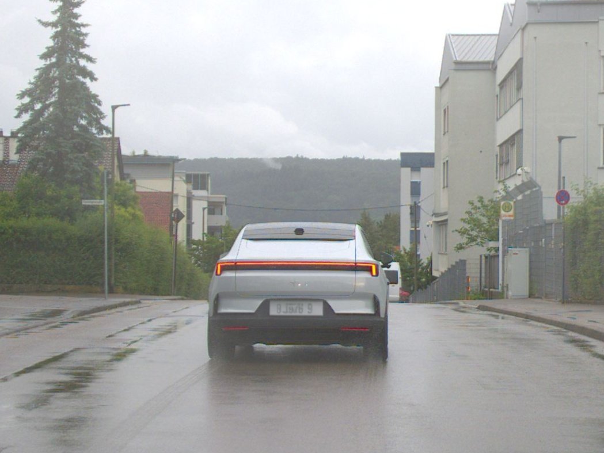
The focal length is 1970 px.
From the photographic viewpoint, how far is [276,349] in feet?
67.1

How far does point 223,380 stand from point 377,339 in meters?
3.05

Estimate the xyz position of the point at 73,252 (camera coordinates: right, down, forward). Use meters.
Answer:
(-7.29, 0.85, 63.51)

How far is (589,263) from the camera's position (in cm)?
4908

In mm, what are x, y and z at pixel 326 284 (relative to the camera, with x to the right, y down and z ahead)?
(253, 597, 20412)

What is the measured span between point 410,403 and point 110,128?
53.3 m

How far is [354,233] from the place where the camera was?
20989mm

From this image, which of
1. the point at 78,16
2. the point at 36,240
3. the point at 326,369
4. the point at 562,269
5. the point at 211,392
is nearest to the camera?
the point at 211,392

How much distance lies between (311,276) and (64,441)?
300 inches

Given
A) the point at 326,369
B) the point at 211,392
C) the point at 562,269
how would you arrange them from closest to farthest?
1. the point at 211,392
2. the point at 326,369
3. the point at 562,269

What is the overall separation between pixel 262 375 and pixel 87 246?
43794 mm

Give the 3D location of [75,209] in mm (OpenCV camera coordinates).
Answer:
(-7489, -542, 65525)

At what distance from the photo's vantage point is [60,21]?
67558 millimetres

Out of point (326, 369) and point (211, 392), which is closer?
point (211, 392)

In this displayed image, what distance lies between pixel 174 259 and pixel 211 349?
2223 inches

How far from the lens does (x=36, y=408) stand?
1514 cm

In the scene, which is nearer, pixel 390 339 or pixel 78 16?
pixel 390 339

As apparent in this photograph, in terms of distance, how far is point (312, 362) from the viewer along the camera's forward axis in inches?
808

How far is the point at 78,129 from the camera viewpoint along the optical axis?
67.4m

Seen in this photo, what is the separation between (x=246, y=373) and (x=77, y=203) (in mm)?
45214

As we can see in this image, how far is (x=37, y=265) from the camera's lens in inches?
2482

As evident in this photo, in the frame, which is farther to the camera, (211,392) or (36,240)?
(36,240)

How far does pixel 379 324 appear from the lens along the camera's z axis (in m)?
20.4
